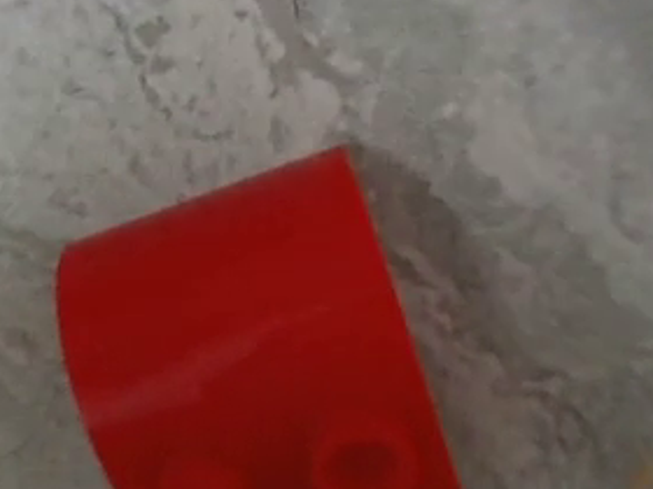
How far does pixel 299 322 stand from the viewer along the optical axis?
0.08m

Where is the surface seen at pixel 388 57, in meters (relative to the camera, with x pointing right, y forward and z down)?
(0.006, 0.094, -0.019)

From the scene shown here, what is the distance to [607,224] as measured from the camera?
3.94 inches

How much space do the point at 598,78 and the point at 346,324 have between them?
0.04m

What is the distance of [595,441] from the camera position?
107mm

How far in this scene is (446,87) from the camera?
0.10m

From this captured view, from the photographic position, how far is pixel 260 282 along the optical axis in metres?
0.08

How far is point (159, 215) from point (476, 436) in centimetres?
4.5

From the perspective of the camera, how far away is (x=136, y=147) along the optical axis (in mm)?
95

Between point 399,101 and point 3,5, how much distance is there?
4.0 cm

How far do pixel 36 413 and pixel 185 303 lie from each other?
0.03 metres

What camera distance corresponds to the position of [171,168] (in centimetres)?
9.5

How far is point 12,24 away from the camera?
0.09 metres

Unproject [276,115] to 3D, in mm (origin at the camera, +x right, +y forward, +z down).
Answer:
(-5, 95, -13)

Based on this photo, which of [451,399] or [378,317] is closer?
[378,317]

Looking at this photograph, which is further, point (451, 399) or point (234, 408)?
point (451, 399)

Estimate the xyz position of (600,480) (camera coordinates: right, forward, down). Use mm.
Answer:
(33, 109, 28)

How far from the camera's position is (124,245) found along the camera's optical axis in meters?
0.09

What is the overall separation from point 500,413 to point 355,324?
0.03 meters
